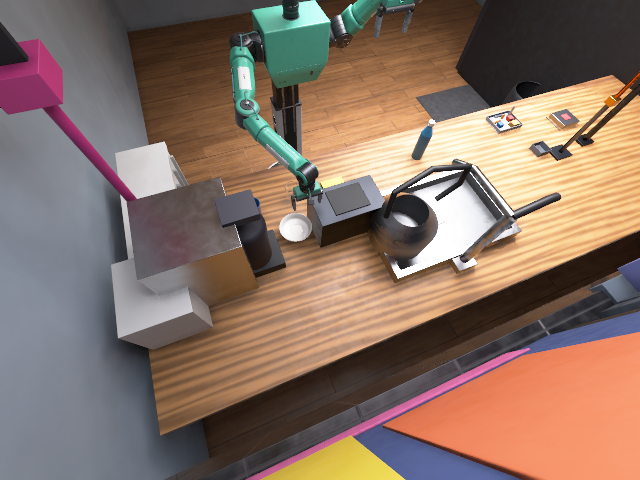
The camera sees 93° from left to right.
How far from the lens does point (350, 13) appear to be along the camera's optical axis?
140.8 centimetres

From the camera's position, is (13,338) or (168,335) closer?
(13,338)

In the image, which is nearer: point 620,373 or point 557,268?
point 620,373

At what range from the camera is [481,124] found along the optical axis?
2.06 meters

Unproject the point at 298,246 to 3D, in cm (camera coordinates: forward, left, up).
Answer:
(156.9, 11.2, -3.4)

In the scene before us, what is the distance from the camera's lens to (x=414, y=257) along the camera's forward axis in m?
1.56

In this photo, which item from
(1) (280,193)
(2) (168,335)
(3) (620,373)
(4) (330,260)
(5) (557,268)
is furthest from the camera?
(5) (557,268)

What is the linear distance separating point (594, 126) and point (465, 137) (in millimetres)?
792

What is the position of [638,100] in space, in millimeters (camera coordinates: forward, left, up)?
(2247, -2366, 1036)

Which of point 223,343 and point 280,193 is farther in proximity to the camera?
point 280,193

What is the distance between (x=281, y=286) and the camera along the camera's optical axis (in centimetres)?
146.5

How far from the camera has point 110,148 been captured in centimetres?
195.1

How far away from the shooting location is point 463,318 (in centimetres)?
234.2

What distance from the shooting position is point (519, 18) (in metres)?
2.90

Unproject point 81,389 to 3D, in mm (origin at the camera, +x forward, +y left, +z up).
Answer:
(982, 774, -485)

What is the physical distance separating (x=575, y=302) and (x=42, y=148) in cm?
187.8

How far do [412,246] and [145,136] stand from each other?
2.90 m

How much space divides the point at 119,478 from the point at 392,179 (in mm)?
1787

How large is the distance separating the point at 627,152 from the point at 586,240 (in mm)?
870

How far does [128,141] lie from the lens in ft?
7.83

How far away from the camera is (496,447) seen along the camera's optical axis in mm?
227

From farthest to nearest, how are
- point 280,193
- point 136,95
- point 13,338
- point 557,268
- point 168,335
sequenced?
point 136,95
point 557,268
point 280,193
point 168,335
point 13,338

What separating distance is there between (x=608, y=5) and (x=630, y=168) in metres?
1.37
